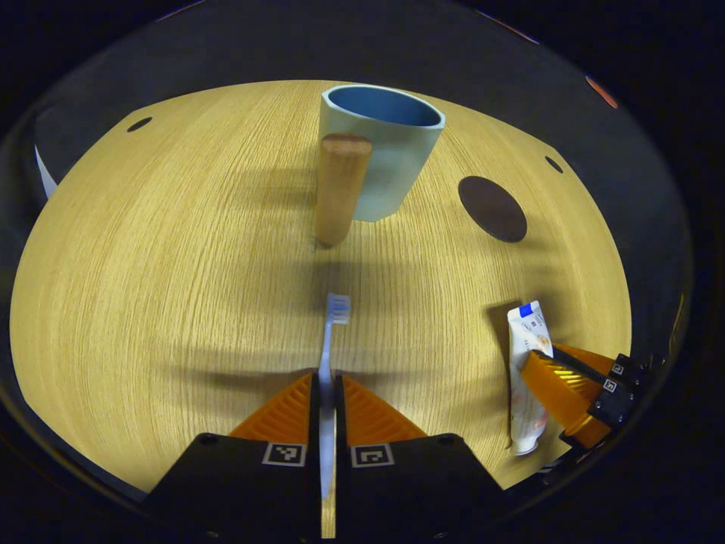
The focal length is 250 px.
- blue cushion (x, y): Not in view.
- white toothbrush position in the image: (326, 375)
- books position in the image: Not in this picture.
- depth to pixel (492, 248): 224 millimeters.
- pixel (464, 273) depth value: 204 millimeters.
